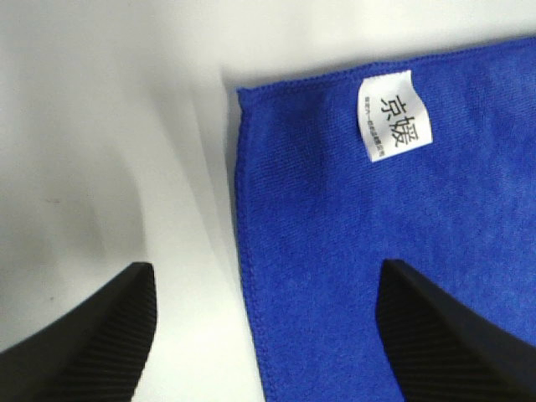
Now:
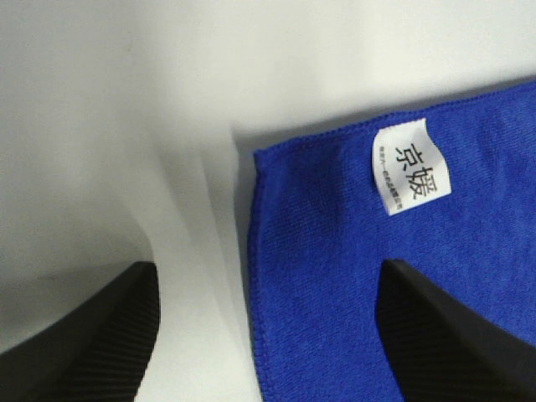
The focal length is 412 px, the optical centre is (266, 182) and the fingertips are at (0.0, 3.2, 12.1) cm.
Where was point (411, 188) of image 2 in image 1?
[393, 136]
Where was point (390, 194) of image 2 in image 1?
[373, 142]
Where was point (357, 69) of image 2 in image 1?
[344, 20]
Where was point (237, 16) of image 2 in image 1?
out of view
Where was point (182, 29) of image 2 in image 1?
out of view
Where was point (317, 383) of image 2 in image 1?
[303, 318]
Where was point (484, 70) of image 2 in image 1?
[473, 26]
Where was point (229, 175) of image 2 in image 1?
[219, 116]
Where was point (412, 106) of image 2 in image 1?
[398, 58]
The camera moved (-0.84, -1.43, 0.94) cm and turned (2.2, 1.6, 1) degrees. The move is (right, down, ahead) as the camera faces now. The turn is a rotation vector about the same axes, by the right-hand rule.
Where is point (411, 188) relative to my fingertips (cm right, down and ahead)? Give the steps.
In image 1: (393, 136)
Lens distortion: small
Without the rotation = (393, 136) rotated by (-2.2, -1.6, -1) degrees = (379, 150)
Disparity in y = 150 - 188 = -38 px
Pixels from centre = 150 - 182 = -32 px
Depth = (focal length × move down - pixels from centre × move ahead) / disparity = (412 × (-1.43) - (-32) × 0.94) / (-38) = (-589.16 - (-30.08)) / (-38) = -559.08 / (-38) = 14.7 cm
Right of the camera = (x - centre x) × depth / focal length = (411 - 266) × 14.7 / 412 = 5.2 cm
Down from the camera = (y - centre y) × depth / focal length = (188 - 182) × 14.7 / 412 = 0.2 cm
Offset = (right, down, depth) - fingertips = (5.2, 0.2, 14.7) - (0.0, 3.2, 12.1) = (5.2, -3.0, 2.6) cm
Between the fingers? no
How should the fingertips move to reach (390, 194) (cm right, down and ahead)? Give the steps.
In image 1: (373, 142)
Lens distortion: small
Without the rotation = (373, 142) rotated by (-2.2, -1.6, -1) degrees = (360, 156)
Disparity in y = 156 - 194 = -38 px
Pixels from centre = 156 - 182 = -26 px
Depth = (focal length × move down - pixels from centre × move ahead) / disparity = (412 × (-1.43) - (-26) × 0.94) / (-38) = (-589.16 - (-24.44)) / (-38) = -564.72 / (-38) = 14.9 cm
Right of the camera = (x - centre x) × depth / focal length = (390 - 266) × 14.9 / 412 = 4.5 cm
Down from the camera = (y - centre y) × depth / focal length = (194 - 182) × 14.9 / 412 = 0.4 cm
Offset = (right, down, depth) - fingertips = (4.5, 0.4, 14.9) - (0.0, 3.2, 12.1) = (4.5, -2.8, 2.8) cm
Between the fingers? no
